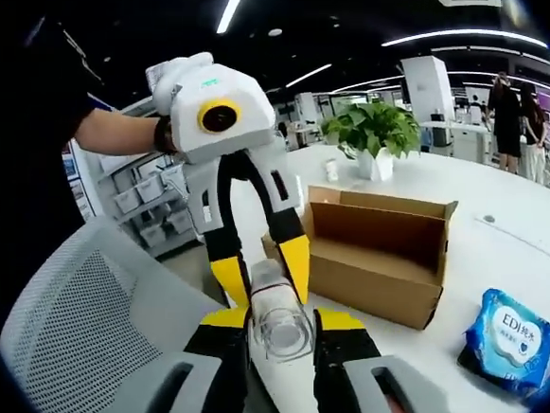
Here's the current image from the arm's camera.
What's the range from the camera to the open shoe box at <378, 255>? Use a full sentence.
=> In this image, the depth of the open shoe box at <378, 255> is roughly 34.1 cm.
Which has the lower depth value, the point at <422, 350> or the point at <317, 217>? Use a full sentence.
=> In the comparison between the point at <422, 350> and the point at <317, 217>, the closer to the camera is the point at <422, 350>.
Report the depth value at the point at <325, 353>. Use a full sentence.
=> From the viewpoint of this photo, the point at <325, 353> is 5.9 cm away.
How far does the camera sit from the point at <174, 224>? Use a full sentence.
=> Measured from the camera, the point at <174, 224> is 222.3 cm away.
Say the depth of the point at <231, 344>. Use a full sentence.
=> Seen from the camera, the point at <231, 344> lies at a depth of 6.3 cm.
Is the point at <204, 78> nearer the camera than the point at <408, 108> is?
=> Yes
